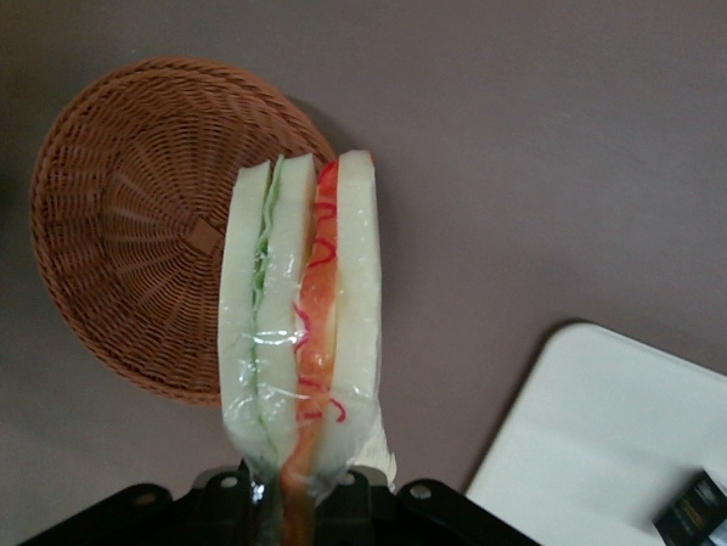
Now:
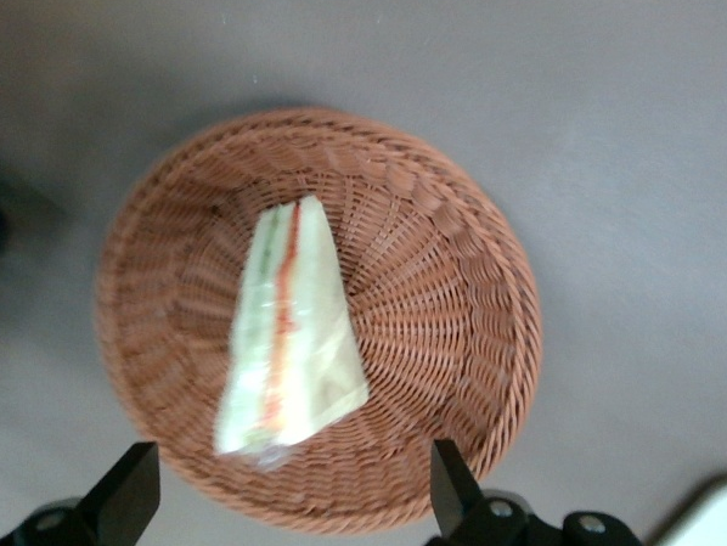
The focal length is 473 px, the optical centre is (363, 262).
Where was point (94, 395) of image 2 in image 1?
[55, 330]
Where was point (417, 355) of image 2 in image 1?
hidden
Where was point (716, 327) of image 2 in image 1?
[521, 194]
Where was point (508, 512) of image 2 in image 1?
on the gripper
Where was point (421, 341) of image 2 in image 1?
hidden
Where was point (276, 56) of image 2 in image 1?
[144, 30]
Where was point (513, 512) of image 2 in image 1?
on the gripper
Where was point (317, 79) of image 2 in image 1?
[177, 43]
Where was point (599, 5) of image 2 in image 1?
out of view
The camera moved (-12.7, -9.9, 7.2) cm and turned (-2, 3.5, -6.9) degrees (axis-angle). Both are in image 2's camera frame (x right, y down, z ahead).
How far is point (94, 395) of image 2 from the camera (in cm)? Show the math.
Match in image 1: (55, 330)
Lens distortion: small
Without the rotation = (55, 330) rotated by (2, -3.5, 6.9) degrees = (8, 275)
Parallax in y = 275 - 395 = -120 px
Pixels from centre = 275 - 262 = 13 px
Depth = (focal length * move down - pixels from centre * move ahead) / parallax = (473 * (-9.9) - 13 * 7.2) / (-120) = (-4682.7 - 93.6) / (-120) = -4776.3 / (-120) = 39.8 cm
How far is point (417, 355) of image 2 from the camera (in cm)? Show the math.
Match in image 1: hidden, so can't triangulate
Estimated depth ~ 33.5 cm
